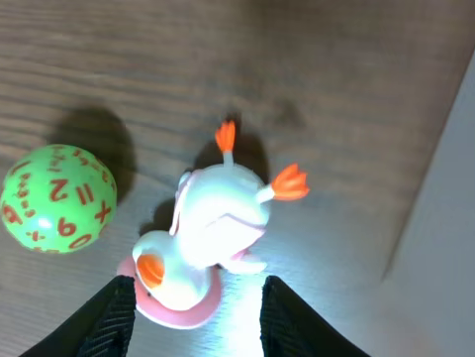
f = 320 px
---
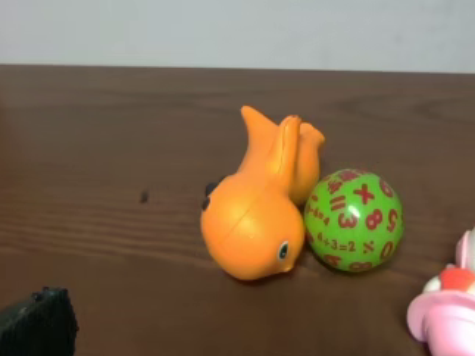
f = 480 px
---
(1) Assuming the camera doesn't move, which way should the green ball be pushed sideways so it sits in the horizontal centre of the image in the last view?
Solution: Left
